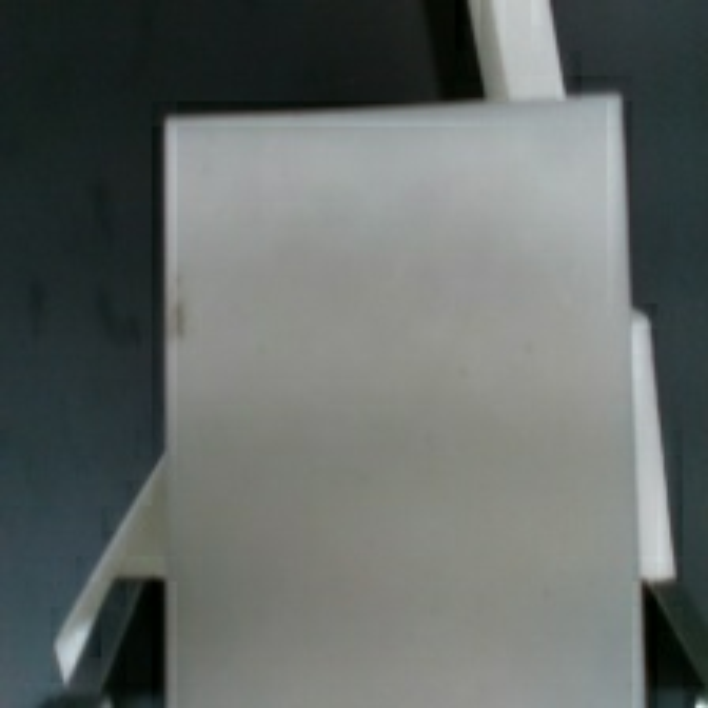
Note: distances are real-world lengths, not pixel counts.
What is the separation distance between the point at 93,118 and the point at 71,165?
0.015m

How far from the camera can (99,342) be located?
0.743ft

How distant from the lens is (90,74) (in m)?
0.213

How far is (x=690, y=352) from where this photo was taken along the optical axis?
234 mm

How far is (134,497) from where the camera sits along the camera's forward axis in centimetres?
23.5

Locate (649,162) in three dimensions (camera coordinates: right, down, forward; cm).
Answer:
(13.0, -4.7, 22.4)

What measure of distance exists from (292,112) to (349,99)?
0.025 metres

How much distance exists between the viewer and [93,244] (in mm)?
221

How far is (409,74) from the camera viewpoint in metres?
0.217

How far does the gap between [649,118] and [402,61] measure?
111 millimetres

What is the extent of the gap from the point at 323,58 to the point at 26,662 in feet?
0.703

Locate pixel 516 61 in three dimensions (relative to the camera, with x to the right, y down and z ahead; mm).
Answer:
(59, -61, 189)

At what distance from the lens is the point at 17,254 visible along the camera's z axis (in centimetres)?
22.1

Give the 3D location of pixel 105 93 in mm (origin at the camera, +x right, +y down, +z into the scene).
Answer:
(-108, -61, 214)

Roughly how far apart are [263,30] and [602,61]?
0.147 metres

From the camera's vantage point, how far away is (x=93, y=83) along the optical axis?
21.4 cm

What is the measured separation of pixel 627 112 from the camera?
22.2cm
